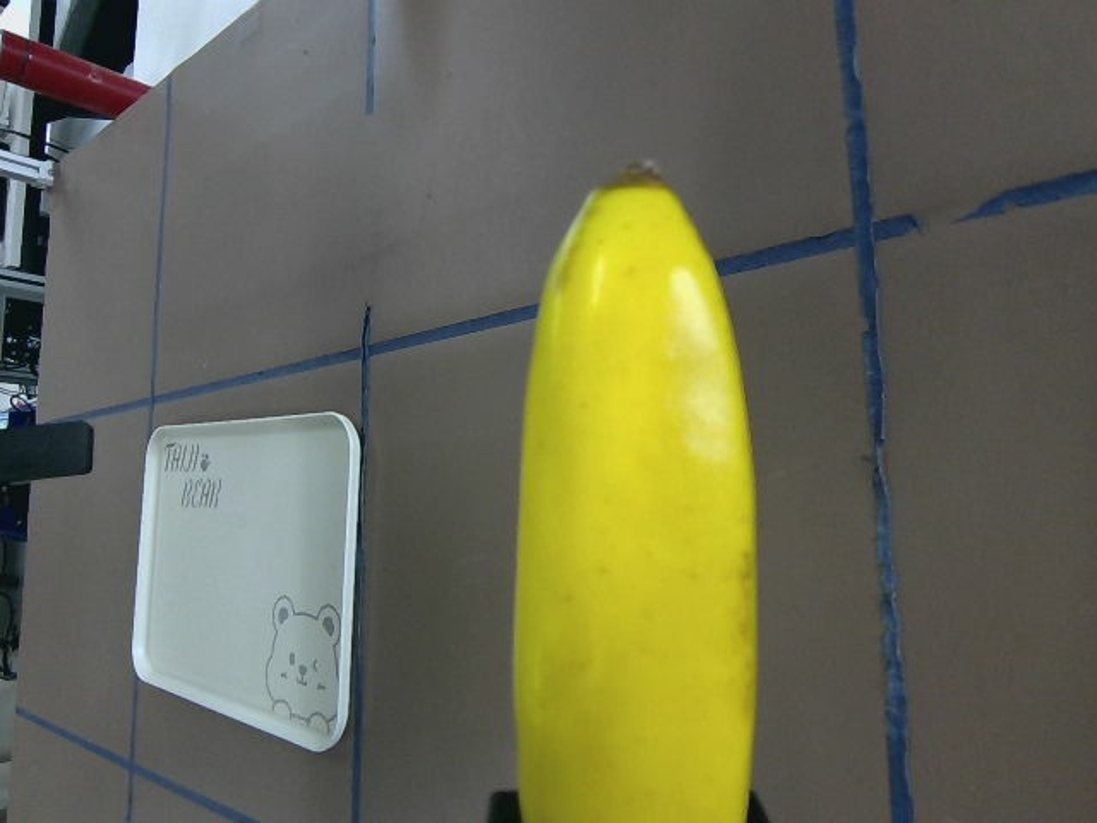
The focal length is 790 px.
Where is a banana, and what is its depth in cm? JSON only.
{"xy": [635, 599], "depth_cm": 10.4}
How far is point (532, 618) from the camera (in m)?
0.11
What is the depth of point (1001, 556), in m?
0.34
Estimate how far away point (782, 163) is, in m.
0.42
